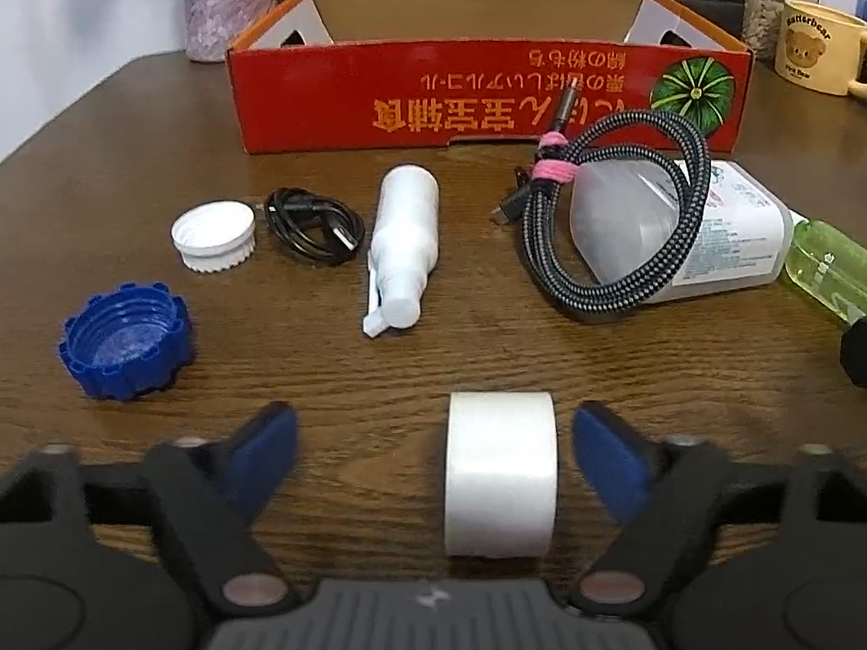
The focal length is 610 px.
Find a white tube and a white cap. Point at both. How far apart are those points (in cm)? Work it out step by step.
White tube: pixel (500, 478), depth ≈ 13.4 cm
White cap: pixel (215, 234), depth ≈ 27.5 cm
Offset in the image plane ≈ 13.5 cm
Depth offset = 27.5 - 13.4 = 14.1 cm
Straight-line distance = √(offset in the image plane² + depth offset²) = √(13.5² + 14.1²) = 19.5 cm
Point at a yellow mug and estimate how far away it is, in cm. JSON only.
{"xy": [822, 42], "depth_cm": 47.7}
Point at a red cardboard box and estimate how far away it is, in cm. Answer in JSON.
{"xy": [400, 69], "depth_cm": 34.7}
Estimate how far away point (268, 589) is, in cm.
5.9
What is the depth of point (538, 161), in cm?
27.1
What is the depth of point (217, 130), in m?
0.43
